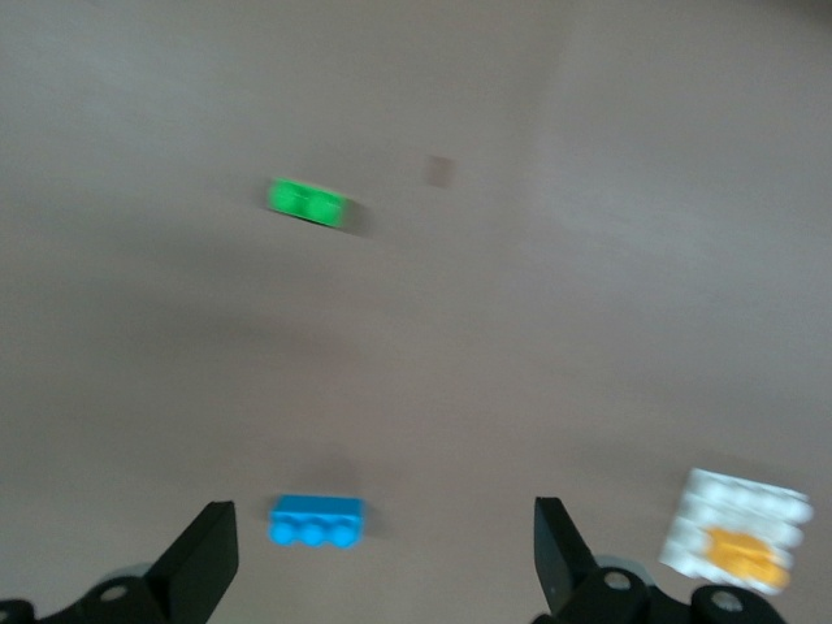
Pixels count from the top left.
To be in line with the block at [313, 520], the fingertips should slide 10.6 cm to the left.
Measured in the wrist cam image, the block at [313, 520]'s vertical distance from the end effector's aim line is 19.3 cm down.
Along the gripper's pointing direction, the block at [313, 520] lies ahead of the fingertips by 36.9 cm.
